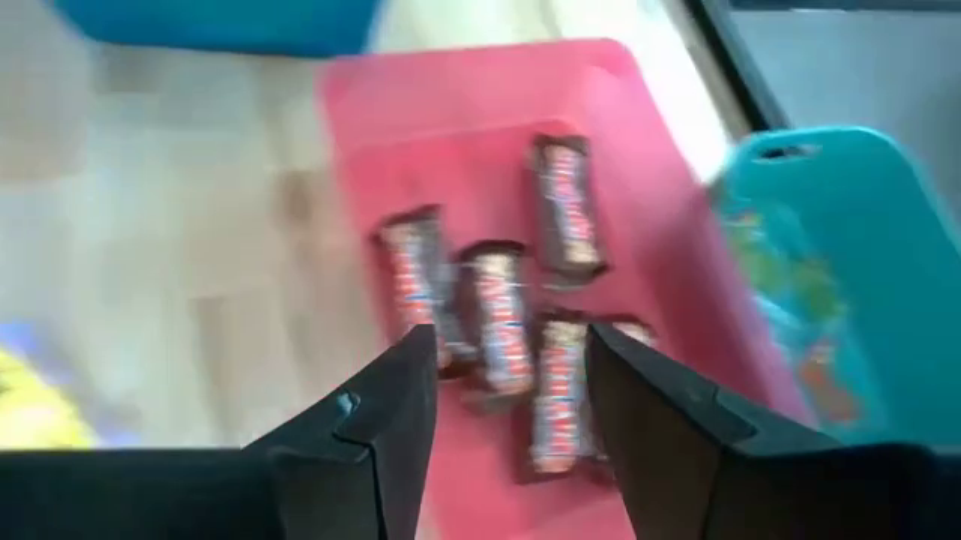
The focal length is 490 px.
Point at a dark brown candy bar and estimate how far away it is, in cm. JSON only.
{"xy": [572, 254], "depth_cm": 28.5}
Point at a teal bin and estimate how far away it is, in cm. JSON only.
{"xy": [843, 239], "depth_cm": 33.3}
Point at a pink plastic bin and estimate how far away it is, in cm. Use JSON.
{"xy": [439, 114], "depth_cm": 29.7}
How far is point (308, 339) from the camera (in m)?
0.253
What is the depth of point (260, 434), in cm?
23.3
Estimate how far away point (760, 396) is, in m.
0.253
